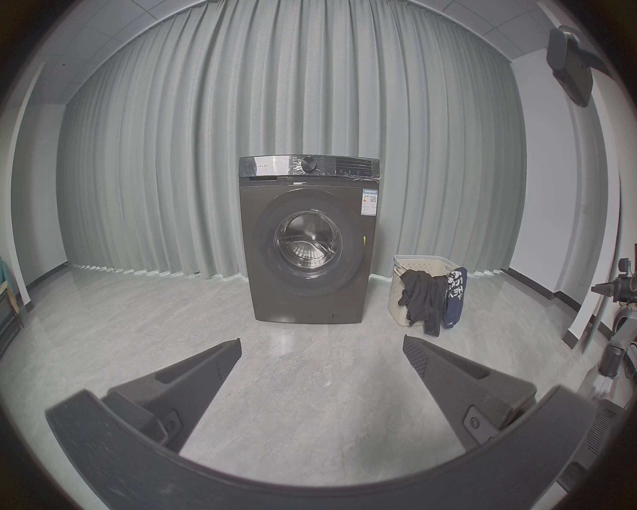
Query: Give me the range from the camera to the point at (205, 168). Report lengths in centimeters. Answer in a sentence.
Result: I'd say 107.5 cm.
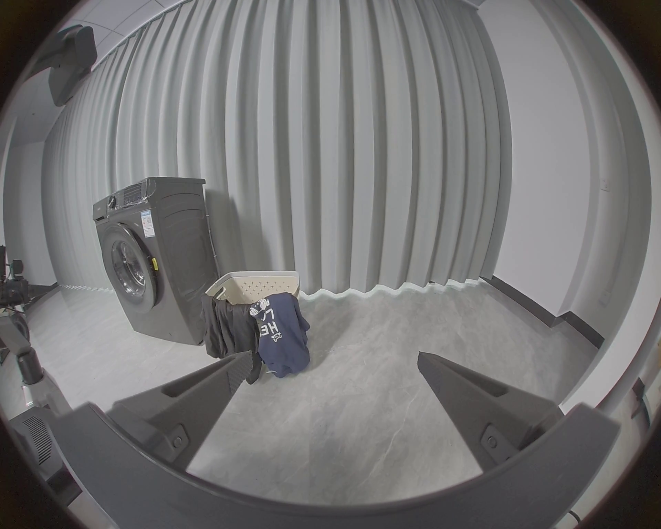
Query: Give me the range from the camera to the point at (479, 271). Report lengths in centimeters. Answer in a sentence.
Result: I'd say 130.3 cm.
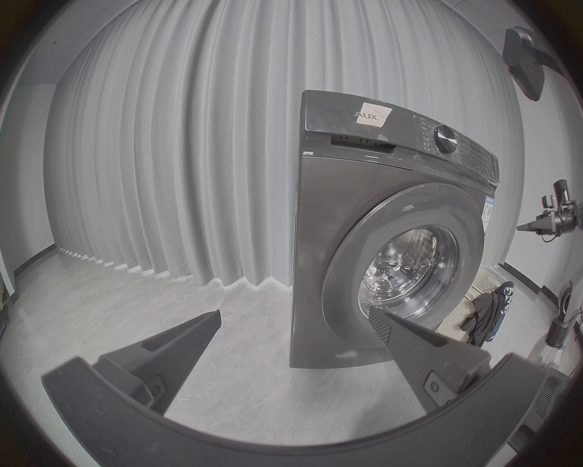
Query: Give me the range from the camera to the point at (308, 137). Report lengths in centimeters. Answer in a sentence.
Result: I'd say 23.5 cm.
